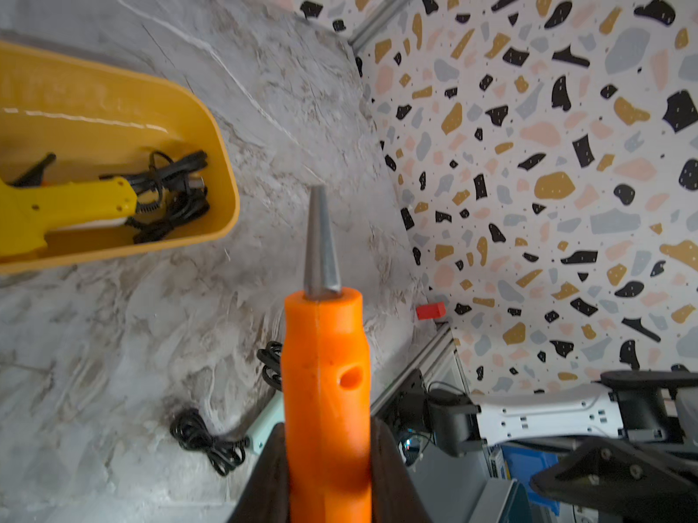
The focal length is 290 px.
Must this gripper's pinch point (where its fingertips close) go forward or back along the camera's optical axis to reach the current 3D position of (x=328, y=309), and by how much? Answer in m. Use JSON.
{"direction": "back", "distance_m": 0.030}

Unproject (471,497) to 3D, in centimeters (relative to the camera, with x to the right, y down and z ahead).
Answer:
(29.9, 54.3, 72.0)

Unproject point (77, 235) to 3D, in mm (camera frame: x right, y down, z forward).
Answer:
(-257, -23, 263)

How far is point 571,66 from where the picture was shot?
58.2 cm

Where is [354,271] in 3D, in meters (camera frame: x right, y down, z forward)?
(0.008, 0.020, 0.568)

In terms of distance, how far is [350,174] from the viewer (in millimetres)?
626

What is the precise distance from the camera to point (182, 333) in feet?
1.046

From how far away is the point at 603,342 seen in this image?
0.650 metres

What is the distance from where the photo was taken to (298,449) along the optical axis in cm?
6.3

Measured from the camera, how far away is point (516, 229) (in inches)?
27.21

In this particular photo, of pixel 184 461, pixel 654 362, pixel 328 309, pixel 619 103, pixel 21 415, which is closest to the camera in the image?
pixel 328 309

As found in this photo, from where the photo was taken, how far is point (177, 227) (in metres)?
0.333

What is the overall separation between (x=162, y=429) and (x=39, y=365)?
0.397 ft

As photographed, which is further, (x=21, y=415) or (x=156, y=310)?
(x=156, y=310)

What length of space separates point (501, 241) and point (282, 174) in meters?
0.528

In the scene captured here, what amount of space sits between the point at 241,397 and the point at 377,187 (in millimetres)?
511

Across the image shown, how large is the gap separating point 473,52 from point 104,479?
873 mm

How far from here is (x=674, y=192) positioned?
1.815 feet

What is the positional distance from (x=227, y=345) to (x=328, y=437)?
1.095ft

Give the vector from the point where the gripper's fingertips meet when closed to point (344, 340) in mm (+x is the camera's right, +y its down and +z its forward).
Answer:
(5, -37, -30)

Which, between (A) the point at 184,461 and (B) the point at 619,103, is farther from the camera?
(B) the point at 619,103

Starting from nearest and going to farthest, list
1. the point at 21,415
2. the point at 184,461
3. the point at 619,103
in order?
the point at 21,415 → the point at 184,461 → the point at 619,103

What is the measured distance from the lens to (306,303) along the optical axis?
6.4cm

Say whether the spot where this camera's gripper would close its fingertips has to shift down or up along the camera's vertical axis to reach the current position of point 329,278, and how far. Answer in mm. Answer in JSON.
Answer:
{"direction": "up", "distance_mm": 50}

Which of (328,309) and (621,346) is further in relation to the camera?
(621,346)

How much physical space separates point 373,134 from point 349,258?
1.114 ft

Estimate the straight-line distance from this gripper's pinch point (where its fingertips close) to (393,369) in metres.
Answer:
0.533
